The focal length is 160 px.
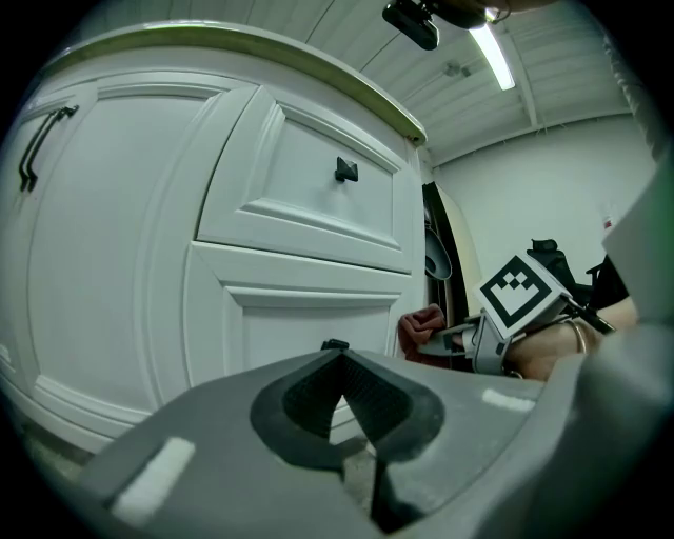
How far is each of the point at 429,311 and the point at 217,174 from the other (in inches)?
12.27

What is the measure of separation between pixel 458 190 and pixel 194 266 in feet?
10.13

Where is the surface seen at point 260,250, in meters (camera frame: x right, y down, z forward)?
(-0.071, -0.018, 0.137)

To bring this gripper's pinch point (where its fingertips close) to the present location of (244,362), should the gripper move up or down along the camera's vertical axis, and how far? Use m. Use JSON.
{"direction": "down", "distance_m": 0.034}

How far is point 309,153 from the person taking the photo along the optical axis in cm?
17.0

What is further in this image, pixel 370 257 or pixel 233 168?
pixel 370 257

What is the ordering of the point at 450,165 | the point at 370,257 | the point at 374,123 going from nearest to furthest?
the point at 370,257 → the point at 374,123 → the point at 450,165

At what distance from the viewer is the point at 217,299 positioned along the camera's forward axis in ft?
0.37

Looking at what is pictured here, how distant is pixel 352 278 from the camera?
0.610ft

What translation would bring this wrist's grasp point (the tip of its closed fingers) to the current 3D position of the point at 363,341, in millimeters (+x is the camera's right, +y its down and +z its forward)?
(27, 44, 90)

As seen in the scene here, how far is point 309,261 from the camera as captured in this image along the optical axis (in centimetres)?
15.8

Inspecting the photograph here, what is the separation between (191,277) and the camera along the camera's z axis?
0.10m

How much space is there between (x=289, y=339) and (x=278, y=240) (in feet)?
0.33

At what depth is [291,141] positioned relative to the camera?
0.16 m

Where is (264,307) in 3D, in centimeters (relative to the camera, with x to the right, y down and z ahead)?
(-6.8, 3.6, 13.8)

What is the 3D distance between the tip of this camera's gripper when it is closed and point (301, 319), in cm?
6.5

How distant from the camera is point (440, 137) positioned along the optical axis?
1.83 meters

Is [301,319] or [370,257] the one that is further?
[370,257]

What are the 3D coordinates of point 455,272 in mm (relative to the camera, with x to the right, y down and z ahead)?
(1225, 28, 1426)

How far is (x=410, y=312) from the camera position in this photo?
9.86 inches

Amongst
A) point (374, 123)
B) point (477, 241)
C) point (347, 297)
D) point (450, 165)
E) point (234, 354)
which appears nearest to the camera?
point (234, 354)

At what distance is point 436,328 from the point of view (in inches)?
7.15

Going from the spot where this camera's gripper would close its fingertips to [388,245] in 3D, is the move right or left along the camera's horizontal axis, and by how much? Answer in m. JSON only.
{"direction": "right", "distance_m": 0.067}

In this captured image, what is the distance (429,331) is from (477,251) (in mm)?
2481

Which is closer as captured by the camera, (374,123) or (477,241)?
(374,123)

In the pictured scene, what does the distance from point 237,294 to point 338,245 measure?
0.12 m

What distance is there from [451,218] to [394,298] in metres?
1.93
